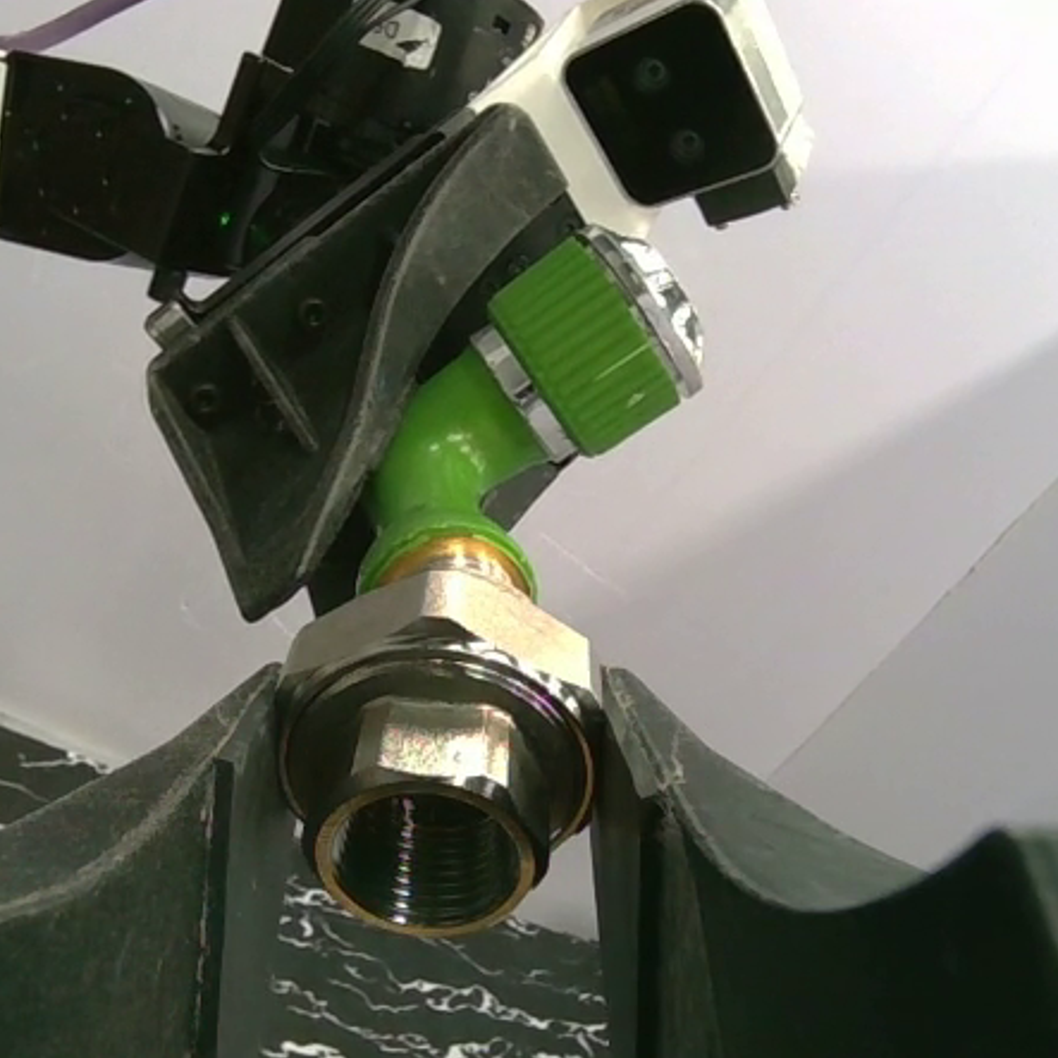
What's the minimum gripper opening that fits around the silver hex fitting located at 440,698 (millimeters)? ~38 mm
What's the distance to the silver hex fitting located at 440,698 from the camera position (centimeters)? ~12.0 cm
